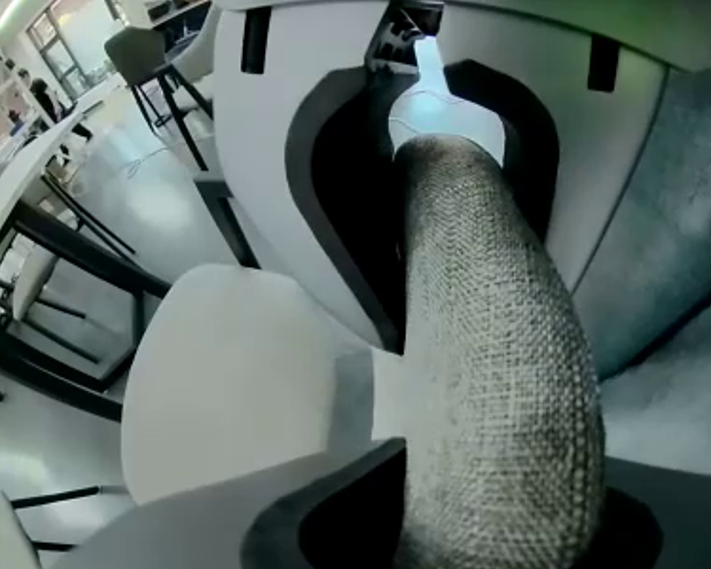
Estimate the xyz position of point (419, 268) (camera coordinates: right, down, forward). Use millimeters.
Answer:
(17, -4, 74)

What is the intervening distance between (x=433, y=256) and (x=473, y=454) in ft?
0.153

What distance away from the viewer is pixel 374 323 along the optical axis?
3.14 inches

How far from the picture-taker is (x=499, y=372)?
49 mm

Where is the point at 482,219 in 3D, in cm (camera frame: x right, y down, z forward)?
(3.0, -1.7, 6.4)

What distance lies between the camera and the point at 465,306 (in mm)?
59

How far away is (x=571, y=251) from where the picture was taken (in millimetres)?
53

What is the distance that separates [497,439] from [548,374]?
0.016 meters

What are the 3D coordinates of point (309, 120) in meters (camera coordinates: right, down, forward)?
(-0.010, -0.031, 0.051)

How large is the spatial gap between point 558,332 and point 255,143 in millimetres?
75

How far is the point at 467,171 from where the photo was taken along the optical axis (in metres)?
0.073

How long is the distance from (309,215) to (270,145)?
0.017 metres

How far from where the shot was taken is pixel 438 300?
0.065 meters

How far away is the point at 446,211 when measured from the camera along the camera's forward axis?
0.071 metres

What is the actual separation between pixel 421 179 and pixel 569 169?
4.6 centimetres

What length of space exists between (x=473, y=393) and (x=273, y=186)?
0.060 metres

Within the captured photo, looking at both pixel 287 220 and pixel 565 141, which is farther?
pixel 287 220

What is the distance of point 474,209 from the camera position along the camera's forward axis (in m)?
0.066

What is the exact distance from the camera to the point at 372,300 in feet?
0.249
